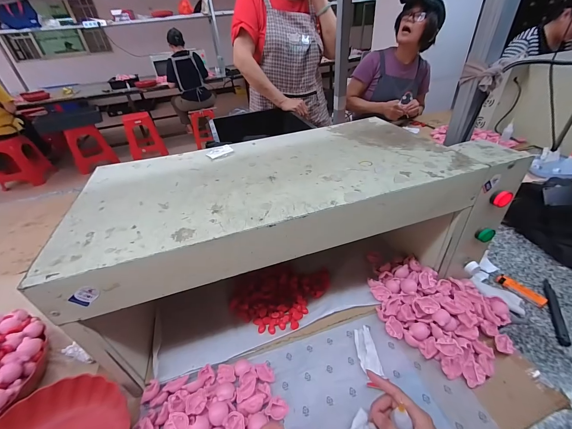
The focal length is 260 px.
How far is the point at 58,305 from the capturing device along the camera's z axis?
0.28m

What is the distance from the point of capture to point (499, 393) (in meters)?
0.39

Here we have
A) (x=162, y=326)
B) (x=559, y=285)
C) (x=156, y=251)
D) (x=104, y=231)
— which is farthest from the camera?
(x=559, y=285)

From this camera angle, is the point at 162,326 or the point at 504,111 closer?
the point at 162,326

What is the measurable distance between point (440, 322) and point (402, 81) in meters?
1.41

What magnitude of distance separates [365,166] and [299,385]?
362mm

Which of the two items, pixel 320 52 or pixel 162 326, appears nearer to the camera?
pixel 162 326

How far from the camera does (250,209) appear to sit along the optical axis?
1.079 feet

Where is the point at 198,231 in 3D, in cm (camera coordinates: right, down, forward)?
(-10.3, 1.9, 30.2)

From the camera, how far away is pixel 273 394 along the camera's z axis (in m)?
0.40

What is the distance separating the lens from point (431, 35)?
1300mm

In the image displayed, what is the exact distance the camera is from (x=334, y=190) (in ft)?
1.15

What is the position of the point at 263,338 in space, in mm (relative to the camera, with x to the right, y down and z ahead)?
(-40, 227, 469)

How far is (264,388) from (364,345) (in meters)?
0.18

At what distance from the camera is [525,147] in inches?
42.60

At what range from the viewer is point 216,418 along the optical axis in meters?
0.37

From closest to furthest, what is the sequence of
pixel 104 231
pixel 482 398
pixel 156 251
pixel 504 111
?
pixel 156 251
pixel 104 231
pixel 482 398
pixel 504 111

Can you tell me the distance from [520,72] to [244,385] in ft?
4.84

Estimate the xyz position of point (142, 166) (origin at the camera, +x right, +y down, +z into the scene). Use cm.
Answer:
(-26.5, -8.8, 47.4)

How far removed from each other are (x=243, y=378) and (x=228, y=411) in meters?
0.05

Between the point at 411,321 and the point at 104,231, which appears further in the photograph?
the point at 411,321

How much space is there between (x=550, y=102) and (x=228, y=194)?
134.5 centimetres

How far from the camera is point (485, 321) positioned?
1.521 feet
